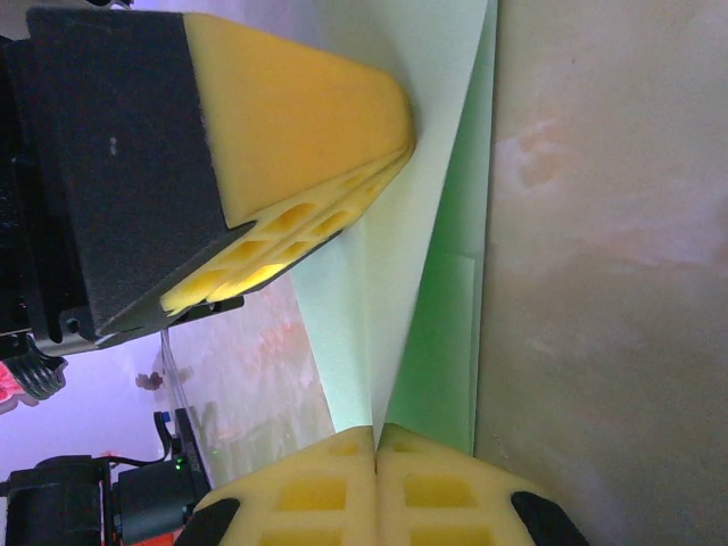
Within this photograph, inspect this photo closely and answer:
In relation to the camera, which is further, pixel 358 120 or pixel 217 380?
pixel 217 380

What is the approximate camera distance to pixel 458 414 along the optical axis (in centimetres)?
8.7

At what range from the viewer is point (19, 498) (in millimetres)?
330

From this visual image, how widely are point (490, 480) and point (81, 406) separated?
750 millimetres

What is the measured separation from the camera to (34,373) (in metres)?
0.120

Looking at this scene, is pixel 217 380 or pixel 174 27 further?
pixel 217 380

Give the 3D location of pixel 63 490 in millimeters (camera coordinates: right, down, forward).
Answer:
(-241, 172, 347)

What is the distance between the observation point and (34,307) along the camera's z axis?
0.089 m

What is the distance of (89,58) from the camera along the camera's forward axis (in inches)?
2.92

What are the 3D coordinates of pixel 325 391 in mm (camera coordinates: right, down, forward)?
(-13, 37, 140)

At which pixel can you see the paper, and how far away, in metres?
[399, 308], 0.102 metres

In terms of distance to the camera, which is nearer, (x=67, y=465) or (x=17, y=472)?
(x=17, y=472)

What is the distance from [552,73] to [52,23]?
0.272ft

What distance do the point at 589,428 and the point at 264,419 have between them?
17.4 centimetres

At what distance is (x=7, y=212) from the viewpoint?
88 mm

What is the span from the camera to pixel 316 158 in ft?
0.246

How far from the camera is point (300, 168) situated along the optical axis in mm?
74

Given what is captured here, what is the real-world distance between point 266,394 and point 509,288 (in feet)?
0.511
